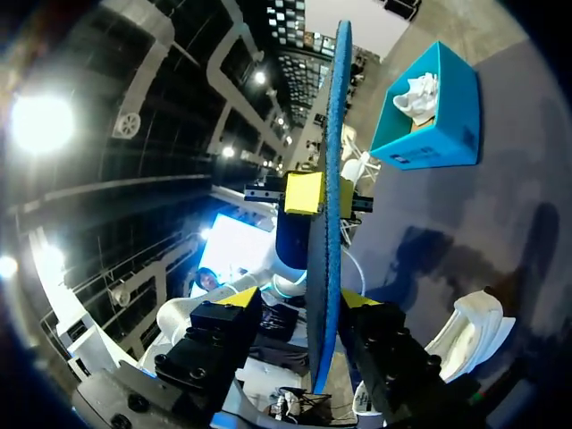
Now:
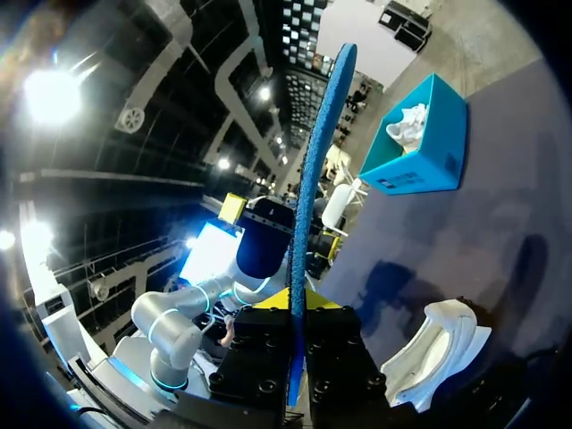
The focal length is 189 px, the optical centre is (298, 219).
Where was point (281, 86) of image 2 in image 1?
[276, 67]
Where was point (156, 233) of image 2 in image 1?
[170, 230]
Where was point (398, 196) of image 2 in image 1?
[412, 170]
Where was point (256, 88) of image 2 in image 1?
[251, 73]
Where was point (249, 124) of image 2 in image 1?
[249, 109]
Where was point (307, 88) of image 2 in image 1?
[302, 66]
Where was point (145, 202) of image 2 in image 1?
[154, 202]
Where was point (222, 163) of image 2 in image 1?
[226, 151]
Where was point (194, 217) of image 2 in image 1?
[205, 209]
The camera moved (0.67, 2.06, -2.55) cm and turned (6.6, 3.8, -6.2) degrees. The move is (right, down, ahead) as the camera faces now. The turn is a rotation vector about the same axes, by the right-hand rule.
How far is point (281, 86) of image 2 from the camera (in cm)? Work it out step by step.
Same point in image 1: (276, 67)
Lens distortion: too large to triangulate
Depth ≈ 631.3 cm
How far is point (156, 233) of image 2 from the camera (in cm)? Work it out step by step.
Same point in image 1: (170, 230)
Lens distortion: too large to triangulate
Depth ≈ 471.9 cm
